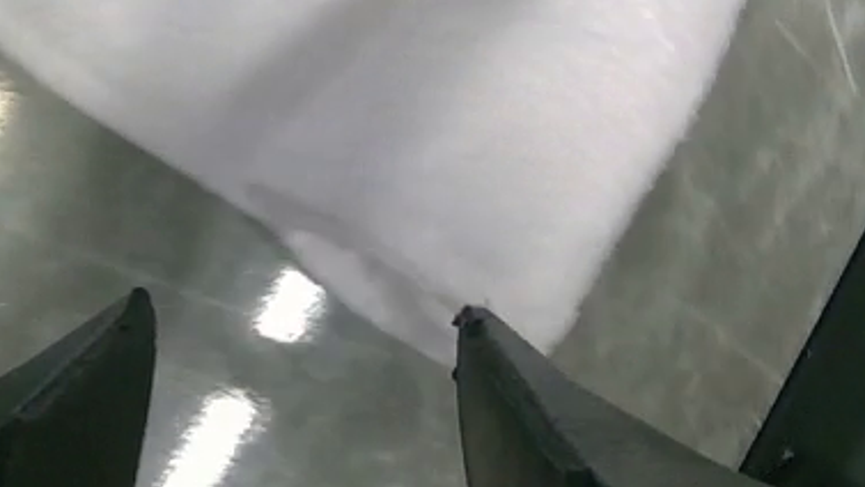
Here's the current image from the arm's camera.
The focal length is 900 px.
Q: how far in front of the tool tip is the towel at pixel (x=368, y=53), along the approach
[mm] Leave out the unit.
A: 108
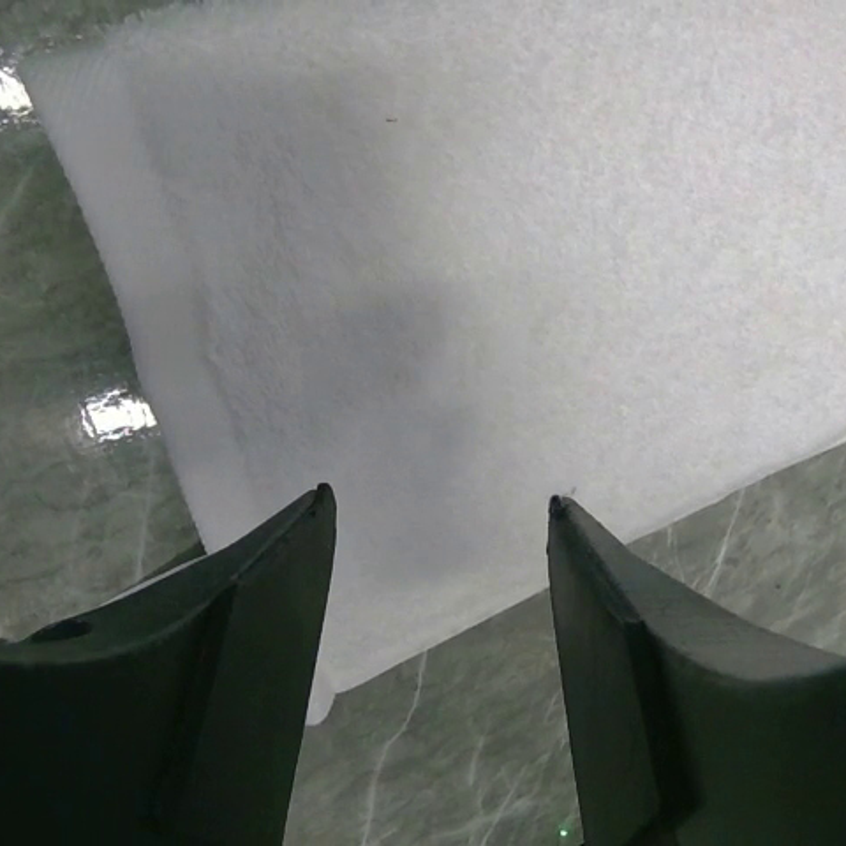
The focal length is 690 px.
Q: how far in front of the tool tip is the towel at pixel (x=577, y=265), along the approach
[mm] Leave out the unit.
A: 105
